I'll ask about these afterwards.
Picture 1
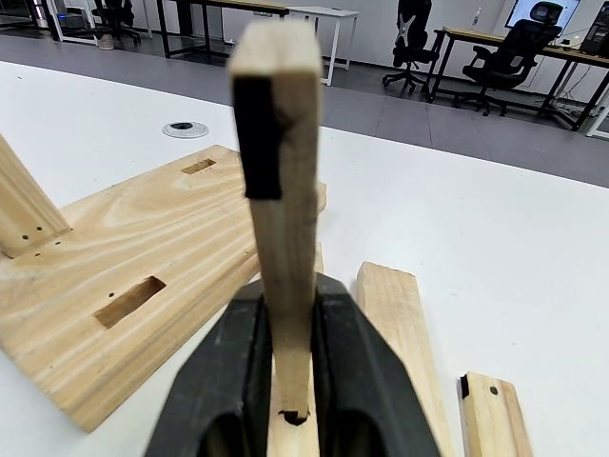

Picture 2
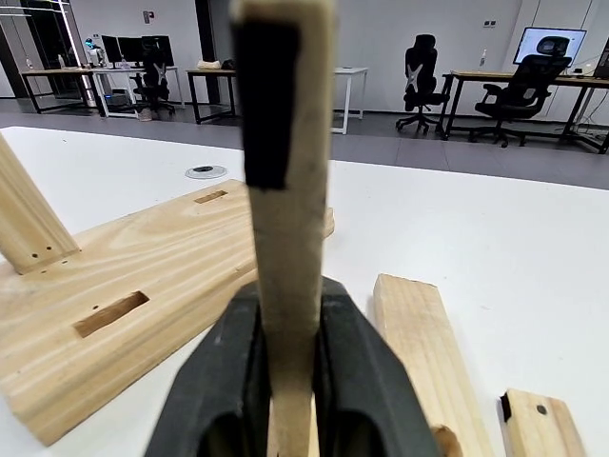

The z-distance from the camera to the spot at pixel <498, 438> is 146mm.
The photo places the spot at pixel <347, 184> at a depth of 431mm.
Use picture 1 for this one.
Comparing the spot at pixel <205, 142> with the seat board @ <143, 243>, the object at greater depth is the spot at pixel <205, 142>.
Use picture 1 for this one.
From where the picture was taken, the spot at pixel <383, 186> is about 346mm away.
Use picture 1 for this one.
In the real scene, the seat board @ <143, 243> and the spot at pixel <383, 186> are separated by 267mm, point to point.
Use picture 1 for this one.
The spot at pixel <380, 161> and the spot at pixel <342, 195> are 115mm apart.
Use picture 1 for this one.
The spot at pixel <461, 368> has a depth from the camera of 180mm.
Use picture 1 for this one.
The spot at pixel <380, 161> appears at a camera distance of 392mm.
